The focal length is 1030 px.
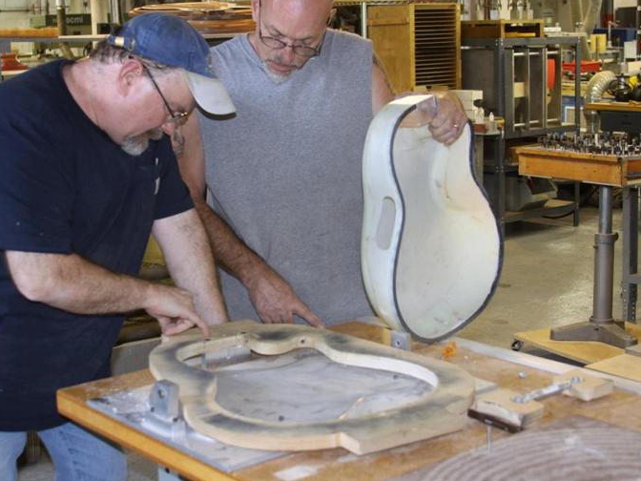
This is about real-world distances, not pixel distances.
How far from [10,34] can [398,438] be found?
7.57 feet

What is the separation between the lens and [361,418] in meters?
1.26

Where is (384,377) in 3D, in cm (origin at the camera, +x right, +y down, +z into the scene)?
(9, 20, 148)

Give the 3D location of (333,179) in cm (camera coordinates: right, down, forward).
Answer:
(3, -12, 212)

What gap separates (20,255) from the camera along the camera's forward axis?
1496 mm

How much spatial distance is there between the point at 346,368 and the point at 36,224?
19.8 inches

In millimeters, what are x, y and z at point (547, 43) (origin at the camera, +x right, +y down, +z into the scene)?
(1398, -1211, 6349)

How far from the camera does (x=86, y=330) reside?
172 centimetres

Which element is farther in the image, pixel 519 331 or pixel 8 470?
pixel 519 331

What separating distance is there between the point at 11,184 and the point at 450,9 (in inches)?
189

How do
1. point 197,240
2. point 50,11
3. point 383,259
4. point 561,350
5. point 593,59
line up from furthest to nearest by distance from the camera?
point 50,11, point 593,59, point 561,350, point 197,240, point 383,259

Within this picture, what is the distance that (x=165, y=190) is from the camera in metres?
1.87

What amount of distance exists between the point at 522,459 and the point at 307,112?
1085 millimetres

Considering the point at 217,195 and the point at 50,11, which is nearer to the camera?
the point at 217,195

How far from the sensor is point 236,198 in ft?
6.84

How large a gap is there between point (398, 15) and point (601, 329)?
96.6 inches

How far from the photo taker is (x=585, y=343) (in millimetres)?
3900

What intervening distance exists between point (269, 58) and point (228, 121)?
5.9 inches

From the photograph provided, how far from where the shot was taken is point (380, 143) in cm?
156

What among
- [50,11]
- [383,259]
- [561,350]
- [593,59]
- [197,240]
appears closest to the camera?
[383,259]

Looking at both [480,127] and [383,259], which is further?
[480,127]

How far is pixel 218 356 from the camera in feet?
5.21

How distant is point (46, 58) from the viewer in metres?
6.67
